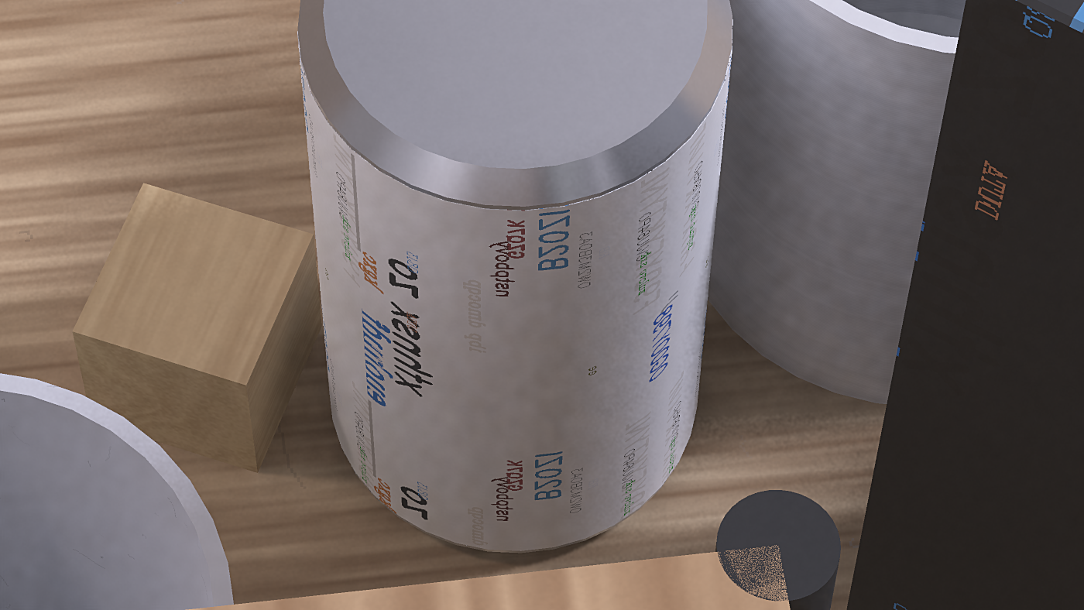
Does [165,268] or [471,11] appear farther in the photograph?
[165,268]

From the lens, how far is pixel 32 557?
0.57m

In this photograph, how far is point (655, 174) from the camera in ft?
1.70

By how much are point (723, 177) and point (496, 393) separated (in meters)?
0.07

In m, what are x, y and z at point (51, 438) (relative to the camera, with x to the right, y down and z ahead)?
(-0.077, 0.021, 0.548)

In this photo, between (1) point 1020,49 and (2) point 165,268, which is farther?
(2) point 165,268

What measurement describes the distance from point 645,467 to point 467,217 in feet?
0.33

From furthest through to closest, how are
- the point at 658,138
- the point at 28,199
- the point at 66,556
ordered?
the point at 28,199
the point at 66,556
the point at 658,138

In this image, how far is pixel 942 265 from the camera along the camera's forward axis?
0.46 meters

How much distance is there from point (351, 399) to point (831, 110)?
0.10 metres

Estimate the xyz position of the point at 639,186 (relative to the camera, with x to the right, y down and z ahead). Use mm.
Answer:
(14, -18, 517)

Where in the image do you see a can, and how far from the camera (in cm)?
(514, 251), 52.2 cm

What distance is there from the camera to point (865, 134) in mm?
559

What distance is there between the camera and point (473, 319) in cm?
54.1

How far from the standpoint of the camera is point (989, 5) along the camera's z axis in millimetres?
408

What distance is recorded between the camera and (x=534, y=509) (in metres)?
0.60

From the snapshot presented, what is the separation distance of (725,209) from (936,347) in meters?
0.14

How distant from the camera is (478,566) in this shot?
61.3cm
